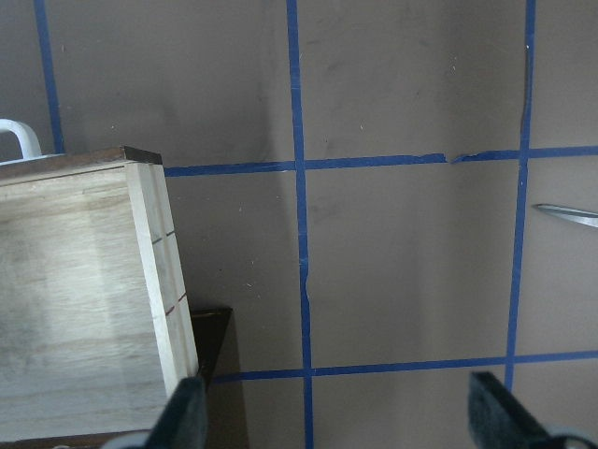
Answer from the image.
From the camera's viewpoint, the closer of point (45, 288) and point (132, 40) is point (45, 288).
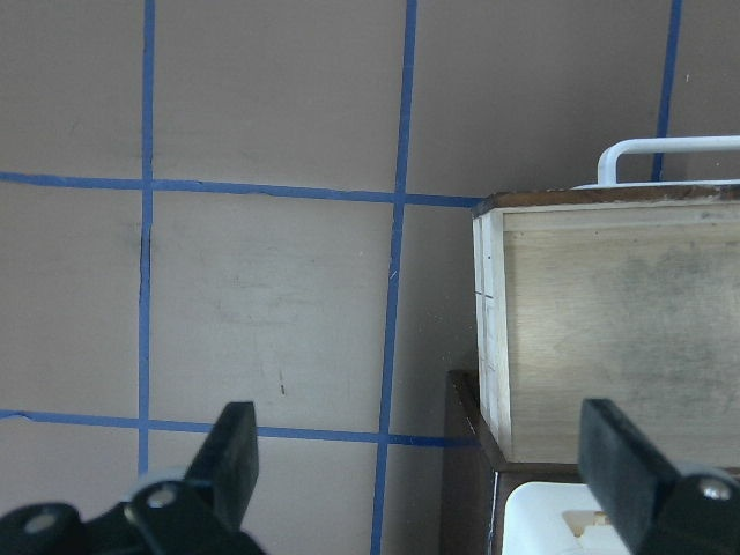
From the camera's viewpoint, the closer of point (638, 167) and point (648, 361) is point (648, 361).
